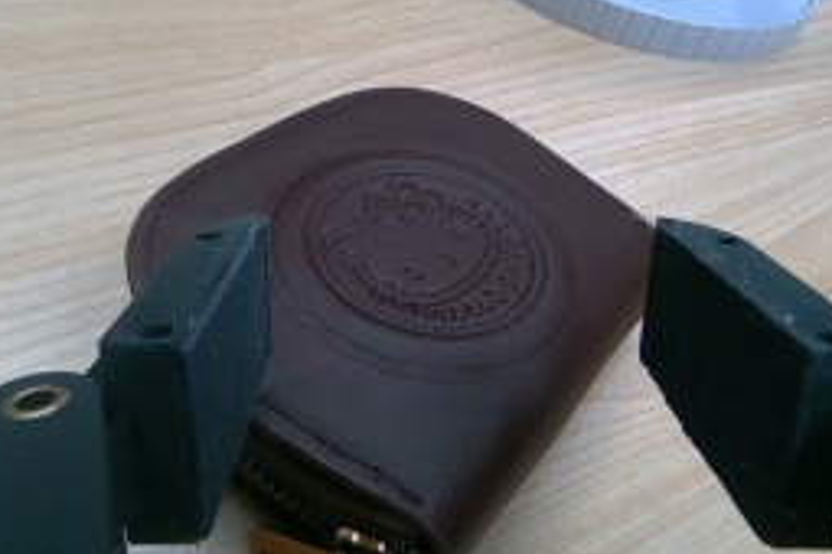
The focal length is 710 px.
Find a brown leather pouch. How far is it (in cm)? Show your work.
Location: (461, 259)
Edges: (192, 170), (554, 438)
Size in pixels = √((554 - 192)² + (438 - 170)²) = 450 px
Actual size ≈ 8.7 cm
Distance from the camera = focal length · actual size / size in pixels = 710 · 8.7 / 450 = 13.7 cm
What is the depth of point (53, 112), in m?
0.191
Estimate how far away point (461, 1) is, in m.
0.273
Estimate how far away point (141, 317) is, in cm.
7.3
